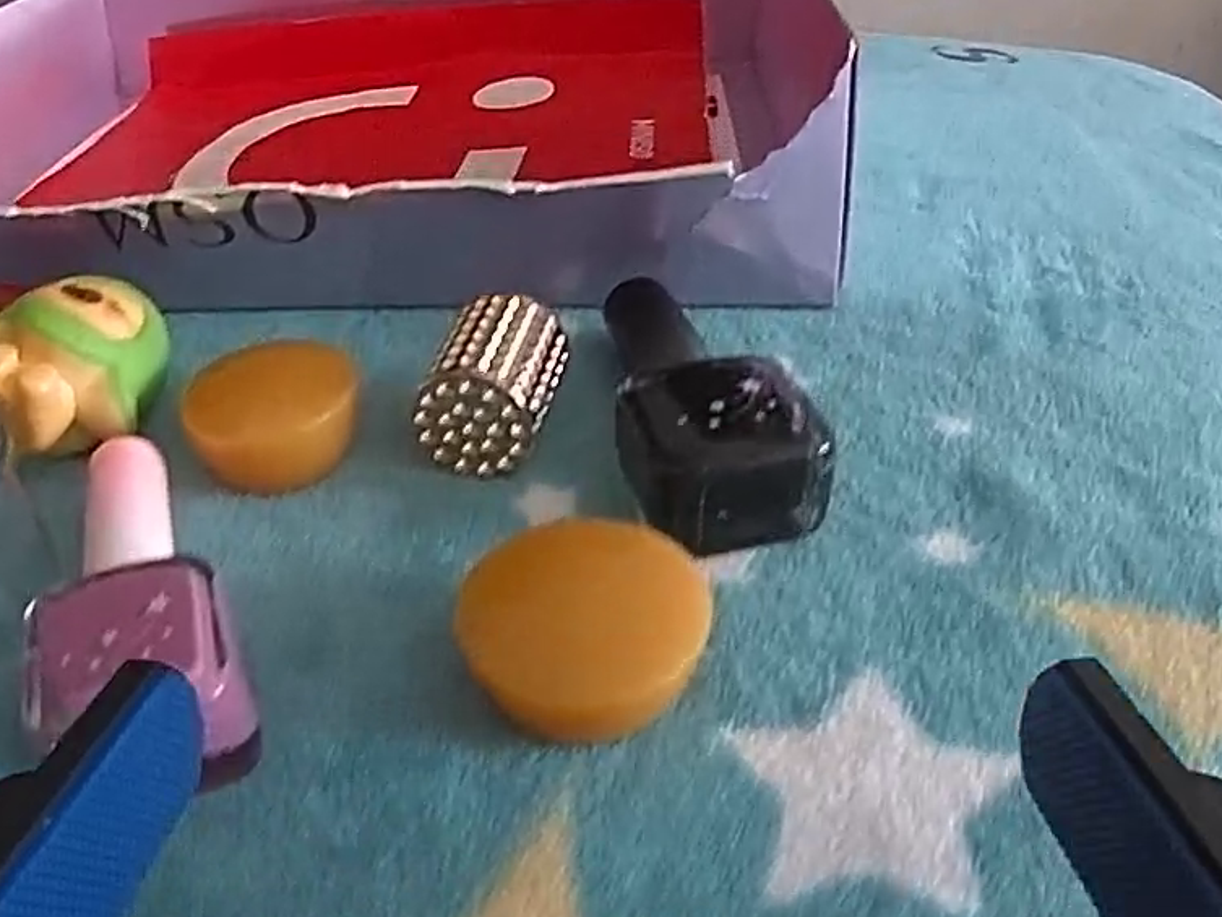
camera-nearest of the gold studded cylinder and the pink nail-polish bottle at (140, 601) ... the pink nail-polish bottle
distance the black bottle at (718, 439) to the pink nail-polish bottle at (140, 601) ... 3.8 in
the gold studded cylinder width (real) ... 0.9 in
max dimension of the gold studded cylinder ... 1.5 in
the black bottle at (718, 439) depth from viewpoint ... 6.5 in
